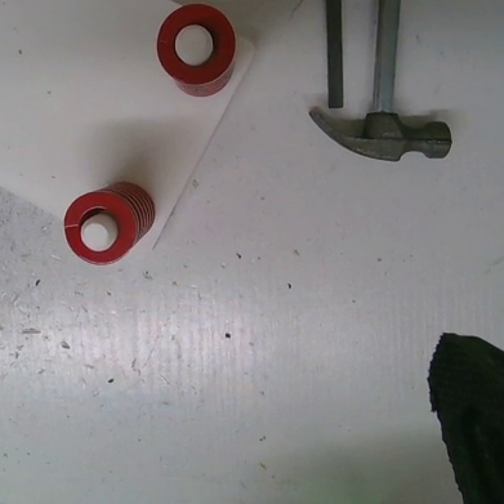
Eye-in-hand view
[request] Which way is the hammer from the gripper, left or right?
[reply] Right.
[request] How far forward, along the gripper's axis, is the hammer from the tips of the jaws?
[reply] 15.2 centimeters.
